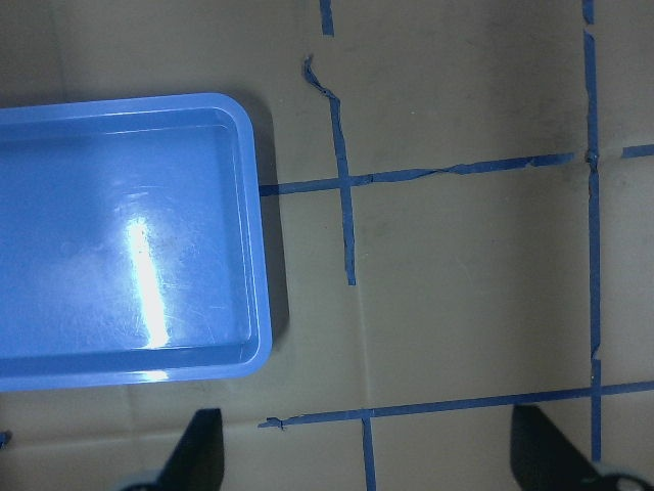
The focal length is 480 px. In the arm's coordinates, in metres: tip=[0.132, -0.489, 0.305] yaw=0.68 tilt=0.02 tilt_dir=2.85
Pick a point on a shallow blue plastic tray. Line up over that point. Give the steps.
Shallow blue plastic tray: at (133, 266)
Spot straight below the gripper: (346, 274)
Offset right in the image ≈ -0.210 m
Offset up in the image ≈ 0.012 m
Image right, in the arm's axes = (cos(yaw), sin(yaw)) = (cos(0.68), sin(0.68)) = (0.778, 0.629)
Image up, in the arm's axes = (-sin(yaw), cos(yaw)) = (-0.629, 0.778)
Move = offset right · image right + offset up · image up = -0.210 · (0.778, 0.629) + 0.012 · (-0.629, 0.778) = (-0.171, -0.123) m
New position = tip + move = (0.132, -0.489) + (-0.171, -0.123) = (-0.039, -0.612) m
Length of the move = √((-0.171)² + (-0.123)²) = 0.211 m
Lined up before the move (within 0.02 m)? 0.211 ≥ 0.02, so no
